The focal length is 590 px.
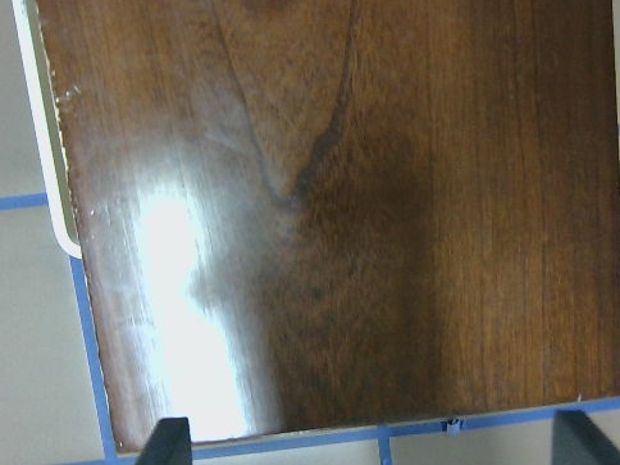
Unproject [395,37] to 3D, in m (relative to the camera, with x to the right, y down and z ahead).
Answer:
(0.039, -0.089, 0.268)

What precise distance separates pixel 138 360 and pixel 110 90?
0.427 ft

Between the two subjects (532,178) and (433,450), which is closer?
(532,178)

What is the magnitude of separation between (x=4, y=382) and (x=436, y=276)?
41.8 centimetres

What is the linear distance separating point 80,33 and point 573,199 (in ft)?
0.791

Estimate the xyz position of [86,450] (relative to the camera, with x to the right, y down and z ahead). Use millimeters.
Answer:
(-198, 193, 536)

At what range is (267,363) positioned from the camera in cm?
29.5

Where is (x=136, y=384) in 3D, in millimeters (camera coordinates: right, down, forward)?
(-86, 75, 297)

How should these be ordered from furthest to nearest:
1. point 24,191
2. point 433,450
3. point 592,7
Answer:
point 433,450, point 24,191, point 592,7

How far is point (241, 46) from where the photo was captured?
0.881 ft

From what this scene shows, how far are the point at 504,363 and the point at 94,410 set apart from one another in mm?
379

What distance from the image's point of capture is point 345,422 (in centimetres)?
30.1

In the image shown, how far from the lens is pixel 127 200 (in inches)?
11.06

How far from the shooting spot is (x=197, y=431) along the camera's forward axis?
0.302m

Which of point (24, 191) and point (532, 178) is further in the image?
point (24, 191)

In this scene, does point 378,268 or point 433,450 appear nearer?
point 378,268

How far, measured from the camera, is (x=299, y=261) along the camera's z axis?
28.6 centimetres

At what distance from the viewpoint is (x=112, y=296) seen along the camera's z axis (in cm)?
28.9

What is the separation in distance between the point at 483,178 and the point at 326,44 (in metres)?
0.097

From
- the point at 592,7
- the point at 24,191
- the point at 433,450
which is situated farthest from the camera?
the point at 433,450

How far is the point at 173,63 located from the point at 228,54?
1.00 inches

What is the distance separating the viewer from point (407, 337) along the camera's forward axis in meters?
0.293

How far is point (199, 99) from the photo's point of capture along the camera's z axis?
0.895 feet
